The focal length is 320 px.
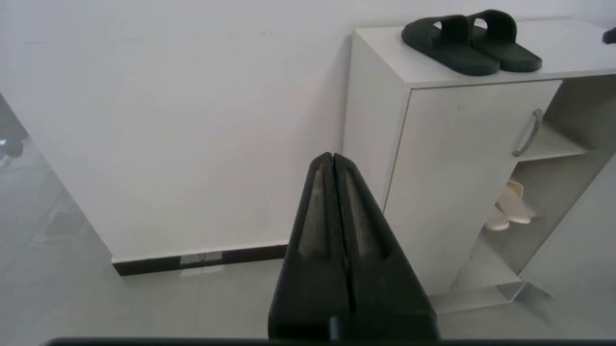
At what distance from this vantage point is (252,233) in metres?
0.974

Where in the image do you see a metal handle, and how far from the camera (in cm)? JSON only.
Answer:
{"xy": [532, 135], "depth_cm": 52.7}

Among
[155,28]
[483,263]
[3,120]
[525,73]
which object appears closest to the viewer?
[525,73]

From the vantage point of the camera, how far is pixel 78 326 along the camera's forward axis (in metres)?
0.884

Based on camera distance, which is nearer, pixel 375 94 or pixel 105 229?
pixel 375 94

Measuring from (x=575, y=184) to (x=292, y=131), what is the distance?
66.4 centimetres

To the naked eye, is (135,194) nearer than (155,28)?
No

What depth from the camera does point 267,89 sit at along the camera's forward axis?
2.263 feet

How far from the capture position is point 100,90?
63.2 centimetres

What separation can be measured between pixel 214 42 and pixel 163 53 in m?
0.101

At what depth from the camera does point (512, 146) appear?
1.816ft

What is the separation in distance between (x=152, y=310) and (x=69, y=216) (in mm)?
545

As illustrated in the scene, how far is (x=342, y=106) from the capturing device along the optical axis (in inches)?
29.45

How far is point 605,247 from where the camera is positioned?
69.8 cm

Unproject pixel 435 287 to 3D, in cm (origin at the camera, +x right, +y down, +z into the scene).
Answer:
(34.1, 30.1, 83.2)

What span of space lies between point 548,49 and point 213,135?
0.690m

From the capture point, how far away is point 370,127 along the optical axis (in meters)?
0.604

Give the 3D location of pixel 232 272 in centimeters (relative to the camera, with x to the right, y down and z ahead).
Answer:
(-24.7, 31.7, 101.9)
